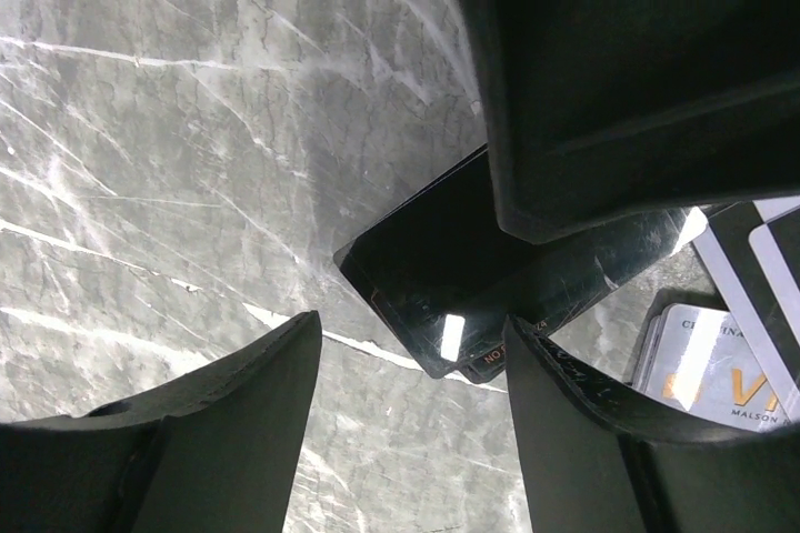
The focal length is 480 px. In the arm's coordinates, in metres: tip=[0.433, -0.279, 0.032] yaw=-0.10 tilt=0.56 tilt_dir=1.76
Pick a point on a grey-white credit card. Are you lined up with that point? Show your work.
Grey-white credit card: pixel (705, 378)
Going straight down, the gripper lands at: (417, 314)
Error right in the picture ~ 0.092 m
Error up in the picture ~ -0.015 m
Picture right, in the arm's axes = (cos(yaw), sin(yaw)) = (cos(-0.10), sin(-0.10)) = (0.995, -0.100)
Picture up, in the arm's axes = (-sin(yaw), cos(yaw)) = (0.100, 0.995)
Move = error right * picture right + error up * picture up = 0.092 * (0.995, -0.100) + (-0.015) * (0.100, 0.995) = (0.090, -0.024) m
Target = tip + move = (0.433, -0.279) + (0.090, -0.024) = (0.523, -0.303) m
Length of the move = sqrt(0.090**2 + (-0.024)**2) = 0.093 m
Lined up (within 0.02 m)? 0.093 >= 0.02, so no
